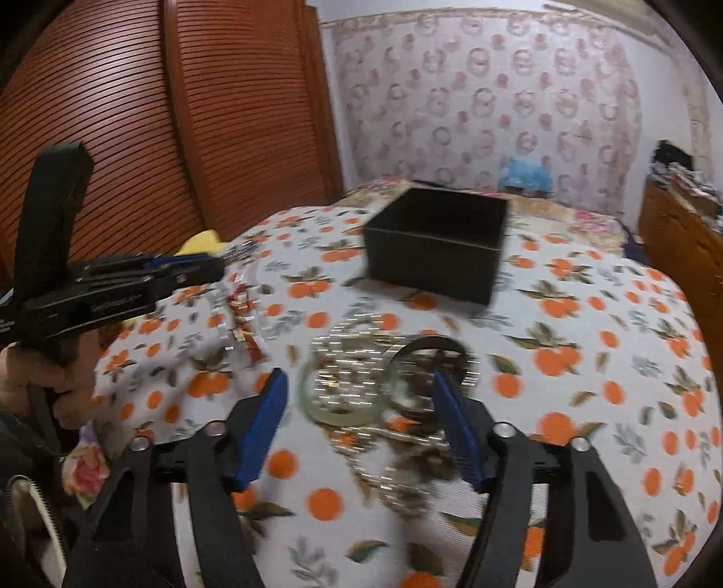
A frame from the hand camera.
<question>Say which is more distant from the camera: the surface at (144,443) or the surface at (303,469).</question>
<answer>The surface at (303,469).</answer>
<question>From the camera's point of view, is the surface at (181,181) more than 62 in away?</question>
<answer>No.</answer>
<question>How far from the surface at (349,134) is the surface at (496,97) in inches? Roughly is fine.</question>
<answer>About 49 in.</answer>
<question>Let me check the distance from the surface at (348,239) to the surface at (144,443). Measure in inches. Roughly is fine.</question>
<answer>About 13 in.</answer>
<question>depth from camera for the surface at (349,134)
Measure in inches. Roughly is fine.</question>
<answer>About 81 in.</answer>
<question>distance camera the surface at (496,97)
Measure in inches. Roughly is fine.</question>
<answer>About 53 in.</answer>
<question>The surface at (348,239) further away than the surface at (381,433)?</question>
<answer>Yes.</answer>
